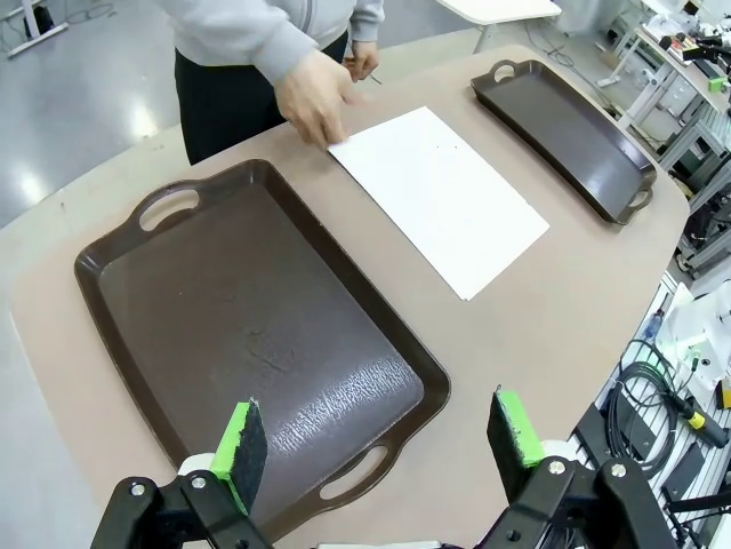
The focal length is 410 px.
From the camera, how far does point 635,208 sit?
64.0cm

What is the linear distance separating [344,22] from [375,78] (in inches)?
62.69

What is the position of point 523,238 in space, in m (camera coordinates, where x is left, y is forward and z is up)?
(-0.239, 0.580, 0.053)

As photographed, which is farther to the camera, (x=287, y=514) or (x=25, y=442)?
(x=25, y=442)

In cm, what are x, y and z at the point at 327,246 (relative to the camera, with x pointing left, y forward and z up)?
(4.2, 48.8, 3.3)

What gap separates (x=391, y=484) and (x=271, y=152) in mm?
458

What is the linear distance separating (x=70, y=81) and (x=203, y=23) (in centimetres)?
216.9

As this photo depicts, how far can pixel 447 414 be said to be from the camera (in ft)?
1.445

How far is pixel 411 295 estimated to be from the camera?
1.644 ft

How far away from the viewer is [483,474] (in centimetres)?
41.5

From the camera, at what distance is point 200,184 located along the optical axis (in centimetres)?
49.0

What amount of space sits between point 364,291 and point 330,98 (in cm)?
24.4

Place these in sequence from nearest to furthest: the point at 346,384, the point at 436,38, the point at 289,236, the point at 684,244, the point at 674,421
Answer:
the point at 346,384 → the point at 289,236 → the point at 674,421 → the point at 684,244 → the point at 436,38

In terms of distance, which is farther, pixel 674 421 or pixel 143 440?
pixel 674 421

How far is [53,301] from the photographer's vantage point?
1.335ft

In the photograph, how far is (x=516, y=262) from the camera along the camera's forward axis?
558 mm

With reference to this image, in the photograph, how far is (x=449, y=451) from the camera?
42.2 cm

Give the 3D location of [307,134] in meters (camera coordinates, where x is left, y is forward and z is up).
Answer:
(0.074, 0.530, 0.188)

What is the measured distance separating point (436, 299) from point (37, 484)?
4.706 ft

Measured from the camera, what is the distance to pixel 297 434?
39.8 cm

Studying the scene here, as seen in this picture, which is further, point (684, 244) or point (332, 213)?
point (684, 244)

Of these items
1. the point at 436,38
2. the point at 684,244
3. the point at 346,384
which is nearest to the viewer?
the point at 346,384

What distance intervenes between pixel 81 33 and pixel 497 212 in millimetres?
2995
